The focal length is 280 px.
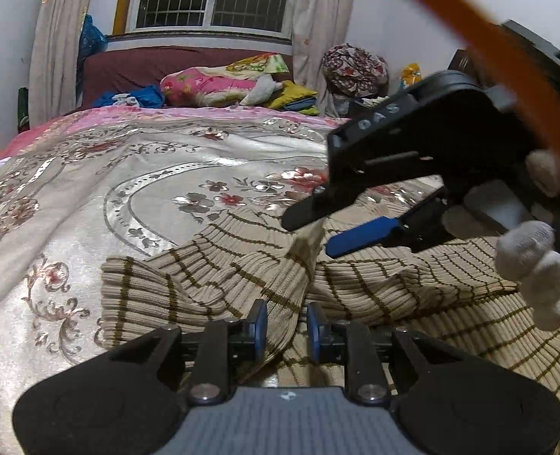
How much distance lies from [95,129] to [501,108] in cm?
89.3

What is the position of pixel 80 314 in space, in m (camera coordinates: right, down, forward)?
(-0.148, 0.062, 0.164)

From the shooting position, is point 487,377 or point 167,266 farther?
point 167,266

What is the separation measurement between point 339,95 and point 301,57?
414 mm

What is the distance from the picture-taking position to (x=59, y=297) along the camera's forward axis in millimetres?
171

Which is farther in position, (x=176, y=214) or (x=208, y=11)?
(x=208, y=11)

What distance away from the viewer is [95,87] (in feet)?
5.11

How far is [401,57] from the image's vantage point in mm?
1711

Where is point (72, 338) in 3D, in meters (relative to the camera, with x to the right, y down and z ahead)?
(-0.144, 0.073, 0.145)

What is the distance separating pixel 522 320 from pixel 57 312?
44.4 cm

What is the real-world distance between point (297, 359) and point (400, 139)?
0.14m

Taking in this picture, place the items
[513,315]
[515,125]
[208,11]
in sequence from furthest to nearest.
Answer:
[208,11] > [513,315] > [515,125]

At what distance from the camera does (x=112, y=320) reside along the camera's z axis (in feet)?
0.45

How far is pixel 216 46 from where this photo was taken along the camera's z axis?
1778 millimetres

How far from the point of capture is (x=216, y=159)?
1.605 feet

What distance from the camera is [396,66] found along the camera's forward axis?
177.7 centimetres

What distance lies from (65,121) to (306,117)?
0.97 m

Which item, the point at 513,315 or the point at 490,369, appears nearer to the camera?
the point at 490,369

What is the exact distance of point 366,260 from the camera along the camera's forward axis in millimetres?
266

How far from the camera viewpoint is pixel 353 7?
6.001 feet

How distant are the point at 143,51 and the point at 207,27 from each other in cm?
53.9

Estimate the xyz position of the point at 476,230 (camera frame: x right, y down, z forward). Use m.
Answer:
(0.124, 0.001, 0.148)

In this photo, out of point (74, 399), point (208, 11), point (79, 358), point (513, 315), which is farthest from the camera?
point (208, 11)
